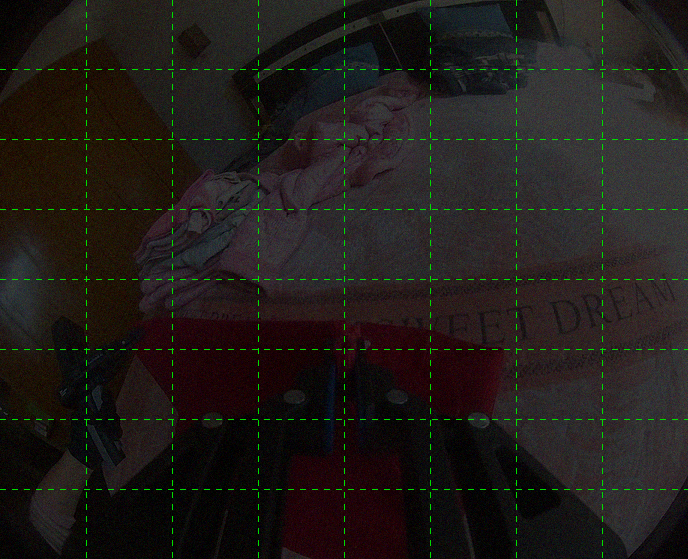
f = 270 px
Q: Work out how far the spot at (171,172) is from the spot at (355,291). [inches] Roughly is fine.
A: About 85 in
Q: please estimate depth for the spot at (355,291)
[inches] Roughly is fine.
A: About 15 in
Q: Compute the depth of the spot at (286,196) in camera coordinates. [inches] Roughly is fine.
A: About 21 in
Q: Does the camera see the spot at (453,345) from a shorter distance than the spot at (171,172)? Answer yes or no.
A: Yes
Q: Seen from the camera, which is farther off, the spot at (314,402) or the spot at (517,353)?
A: The spot at (517,353)
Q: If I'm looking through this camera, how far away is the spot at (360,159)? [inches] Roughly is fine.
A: About 24 in
